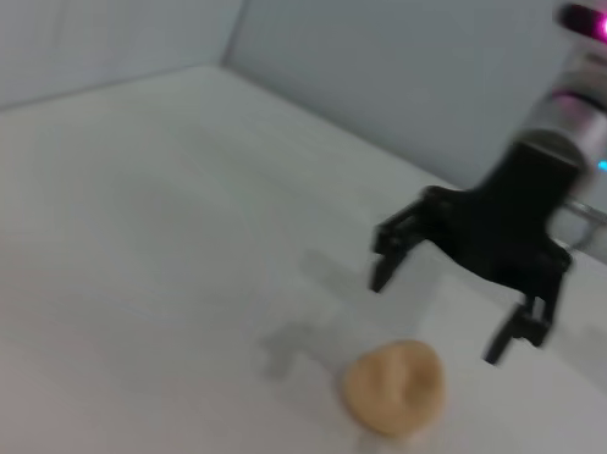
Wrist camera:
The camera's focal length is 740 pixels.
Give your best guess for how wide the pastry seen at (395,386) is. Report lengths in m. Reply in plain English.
Measured across, the pastry seen at (395,386) comes to 0.063 m.
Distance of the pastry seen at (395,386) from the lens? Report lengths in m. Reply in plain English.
From where the picture was taken, the pastry seen at (395,386) is about 0.440 m away.
